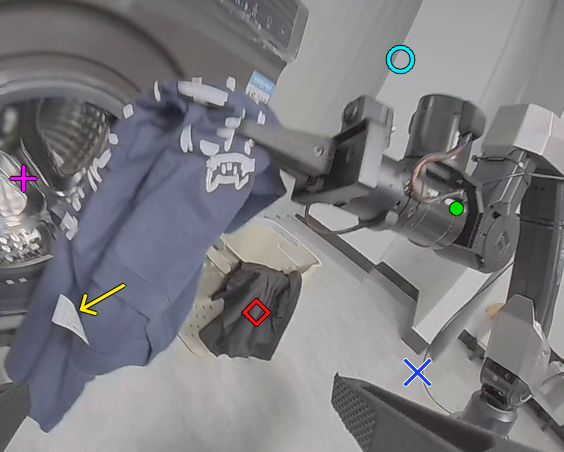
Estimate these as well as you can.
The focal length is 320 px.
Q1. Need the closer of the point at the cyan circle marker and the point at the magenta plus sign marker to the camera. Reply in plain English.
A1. Looking at the point at the cyan circle marker and the point at the magenta plus sign marker, what sits nearer the lens is the point at the magenta plus sign marker.

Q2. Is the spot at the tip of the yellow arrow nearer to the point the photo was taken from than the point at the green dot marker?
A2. Yes

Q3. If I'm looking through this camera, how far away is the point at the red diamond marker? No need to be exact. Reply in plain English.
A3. The z-distance from the camera to the point at the red diamond marker is 762 millimeters.

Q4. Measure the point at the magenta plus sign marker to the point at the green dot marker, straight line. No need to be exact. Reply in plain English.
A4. In the real scene, the point at the magenta plus sign marker and the point at the green dot marker are separated by 690 millimeters, point to point.

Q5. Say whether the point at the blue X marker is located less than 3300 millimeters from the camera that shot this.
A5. Yes

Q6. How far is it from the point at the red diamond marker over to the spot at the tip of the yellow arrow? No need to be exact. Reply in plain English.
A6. The 3D distance between the point at the red diamond marker and the spot at the tip of the yellow arrow comes to 589 millimeters.

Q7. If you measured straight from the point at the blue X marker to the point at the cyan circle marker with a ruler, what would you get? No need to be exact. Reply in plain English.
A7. Between the point at the blue X marker and the point at the cyan circle marker, the distance is 2112 millimeters.

